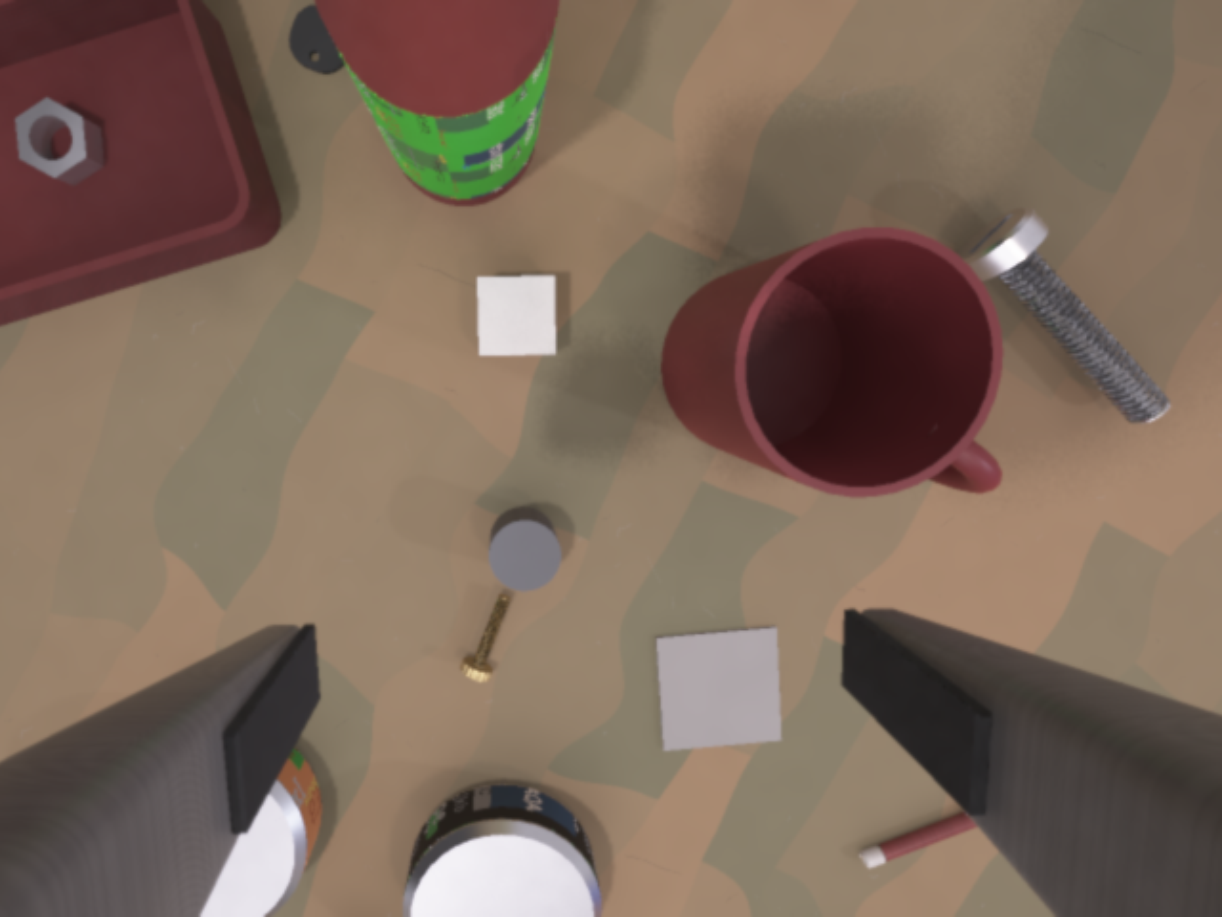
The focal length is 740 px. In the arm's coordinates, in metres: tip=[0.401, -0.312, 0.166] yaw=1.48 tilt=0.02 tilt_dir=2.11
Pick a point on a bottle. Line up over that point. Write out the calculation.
Bottle: pixel (451, 86)
Going straight down, the gripper lands at: (530, 473)
Gap right in the image ≈ -0.021 m
Gap up in the image ≈ 0.113 m
Image right, in the arm's axes = (cos(yaw), sin(yaw)) = (cos(1.48), sin(1.48)) = (0.091, 0.996)
Image up, in the arm's axes = (-sin(yaw), cos(yaw)) = (-0.996, 0.091)
Move = gap right × image right + gap up × image up = -0.021 × (0.091, 0.996) + 0.113 × (-0.996, 0.091) = (-0.114, -0.011) m
New position = tip + move = (0.401, -0.312) + (-0.114, -0.011) = (0.287, -0.323) m
Distance to move = √((-0.114)² + (-0.011)²) = 0.115 m
Lined up to begin with (within 0.02 m)? 0.115 ≥ 0.02, so no
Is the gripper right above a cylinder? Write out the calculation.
Cylinder: pixel (524, 549)
Going straight down, the gripper lands at: (530, 473)
Gap right in the image ≈ -0.005 m
Gap up in the image ≈ -0.027 m
Image right, in the arm's axes = (cos(yaw), sin(yaw)) = (cos(1.48), sin(1.48)) = (0.091, 0.996)
Image up, in the arm's axes = (-sin(yaw), cos(yaw)) = (-0.996, 0.091)
Move = gap right × image right + gap up × image up = -0.005 × (0.091, 0.996) + (-0.027) × (-0.996, 0.091) = (0.026, -0.007) m
New position = tip + move = (0.401, -0.312) + (0.026, -0.007) = (0.427, -0.319) m
Distance to move = √(0.026² + (-0.007)²) = 0.027 m
Lined up (within 0.02 m)? 0.027 ≥ 0.02, so no
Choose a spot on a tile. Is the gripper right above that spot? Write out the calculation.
Tile: pixel (718, 688)
Going straight down, the gripper lands at: (530, 473)
Gap right in the image ≈ 0.081 m
Gap up in the image ≈ -0.101 m
Image right, in the arm's axes = (cos(yaw), sin(yaw)) = (cos(1.48), sin(1.48)) = (0.091, 0.996)
Image up, in the arm's axes = (-sin(yaw), cos(yaw)) = (-0.996, 0.091)
Move = gap right × image right + gap up × image up = 0.081 × (0.091, 0.996) + (-0.101) × (-0.996, 0.091) = (0.108, 0.071) m
New position = tip + move = (0.401, -0.312) + (0.108, 0.071) = (0.509, -0.241) m
Distance to move = √(0.108² + 0.071²) = 0.129 m
Lined up (within 0.02 m)? 0.129 ≥ 0.02, so no
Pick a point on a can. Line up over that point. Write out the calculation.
Can: pixel (503, 858)
Going straight down, the gripper lands at: (530, 473)
Gap right in the image ≈ -0.018 m
Gap up in the image ≈ -0.156 m
Image right, in the arm's axes = (cos(yaw), sin(yaw)) = (cos(1.48), sin(1.48)) = (0.091, 0.996)
Image up, in the arm's axes = (-sin(yaw), cos(yaw)) = (-0.996, 0.091)
Move = gap right × image right + gap up × image up = -0.018 × (0.091, 0.996) + (-0.156) × (-0.996, 0.091) = (0.154, -0.032) m
New position = tip + move = (0.401, -0.312) + (0.154, -0.032) = (0.555, -0.344) m
Distance to move = √(0.154² + (-0.032)²) = 0.157 m
Lined up to begin with (within 0.02 m)? 0.157 ≥ 0.02, so no
